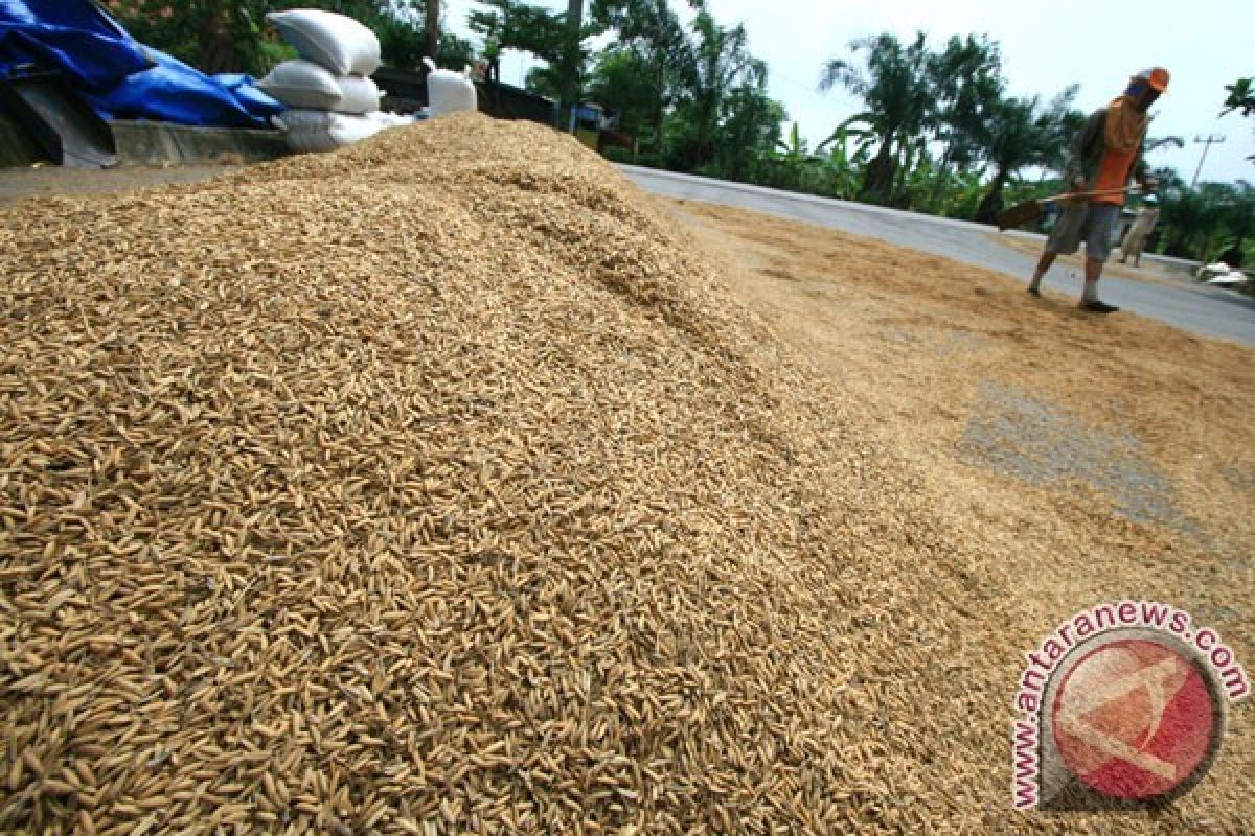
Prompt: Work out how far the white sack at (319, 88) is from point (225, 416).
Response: About 3.64 meters

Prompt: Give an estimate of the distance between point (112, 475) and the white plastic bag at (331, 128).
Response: About 3.74 meters

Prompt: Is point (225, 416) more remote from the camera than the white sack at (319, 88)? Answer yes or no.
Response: No

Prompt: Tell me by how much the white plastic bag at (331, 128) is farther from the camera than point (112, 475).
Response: About 3.11 meters

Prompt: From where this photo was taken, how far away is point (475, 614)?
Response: About 1.61 meters

